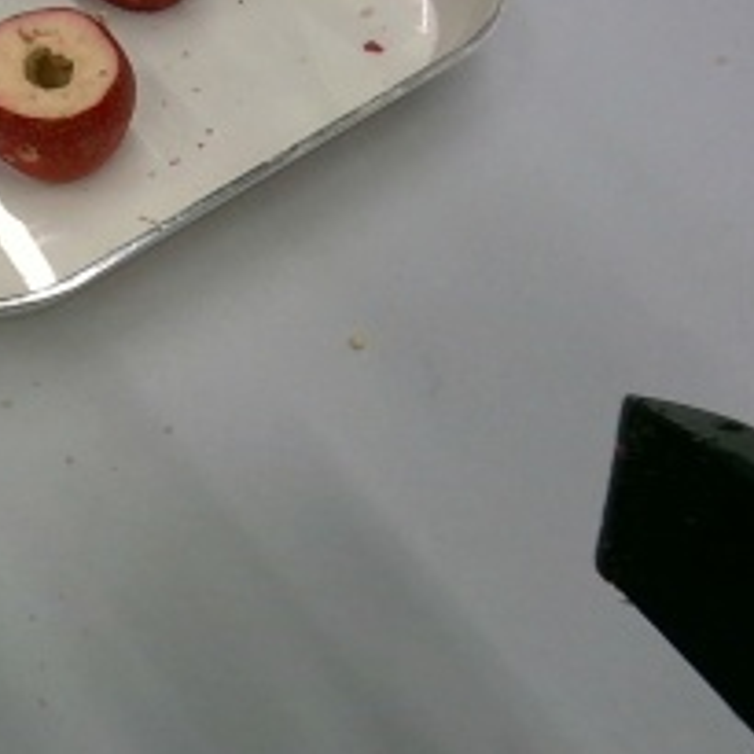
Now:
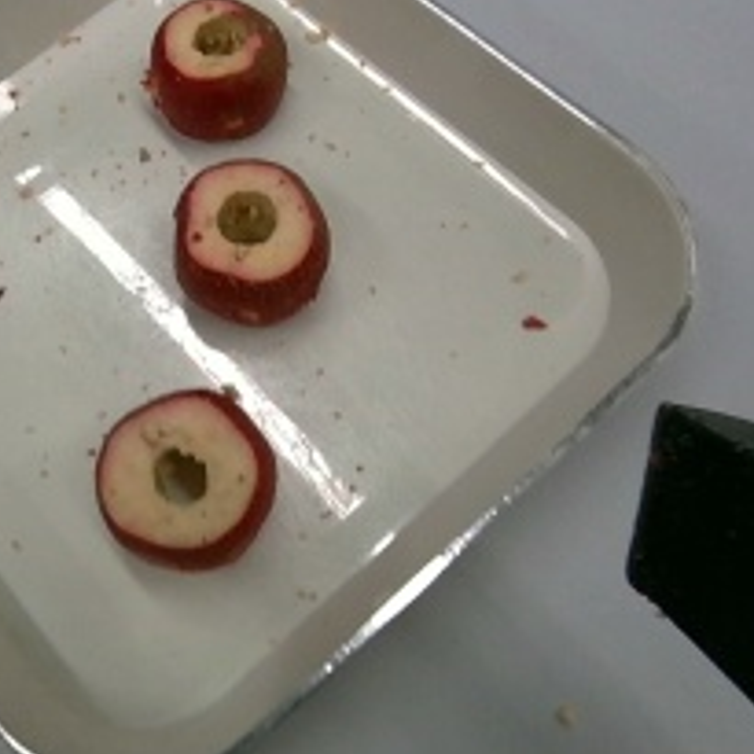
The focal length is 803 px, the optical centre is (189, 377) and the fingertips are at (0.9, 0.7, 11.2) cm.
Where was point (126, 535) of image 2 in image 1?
out of view
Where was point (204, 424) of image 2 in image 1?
[75, 30]
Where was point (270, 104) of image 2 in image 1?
out of view
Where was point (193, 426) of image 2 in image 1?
[65, 29]
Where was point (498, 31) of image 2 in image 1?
out of view
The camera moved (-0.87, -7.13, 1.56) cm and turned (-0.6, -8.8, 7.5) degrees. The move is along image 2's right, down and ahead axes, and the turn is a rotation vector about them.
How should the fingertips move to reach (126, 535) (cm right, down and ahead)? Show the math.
In image 1: out of view, so can't triangulate
Estimated depth ~ 12.9 cm
Right of the camera = (x - centre x) * depth / focal length = (126 - 189) * 12.9 / 803 = -1.0 cm
Down from the camera = (y - centre y) * depth / focal length = (535 - 377) * 12.9 / 803 = 2.5 cm
Offset = (right, down, depth) - fingertips = (-1.0, 2.5, 12.9) - (0.9, 0.7, 11.2) = (-1.9, 1.8, 1.7) cm
Between the fingers? no
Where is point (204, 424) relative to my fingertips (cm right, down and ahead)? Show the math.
In image 1: (75, 30)
Lens distortion: small
Without the rotation = (75, 30) rotated by (0.6, 8.8, -7.5) degrees = (154, 35)
Disparity in y = 35 - 424 = -389 px
Pixels from centre = 35 - 377 = -342 px
Depth = (focal length * move down - pixels from centre * move ahead) / disparity = (803 * (-7.13) - (-342) * 1.56) / (-389) = (-5725.39 - (-533.52)) / (-389) = -5191.87 / (-389) = 13.3 cm
Right of the camera = (x - centre x) * depth / focal length = (204 - 189) * 13.3 / 803 = 0.2 cm
Down from the camera = (y - centre y) * depth / focal length = (424 - 377) * 13.3 / 803 = 0.8 cm
Offset = (right, down, depth) - fingertips = (0.2, 0.8, 13.3) - (0.9, 0.7, 11.2) = (-0.7, 0.1, 2.1) cm
Between the fingers? no
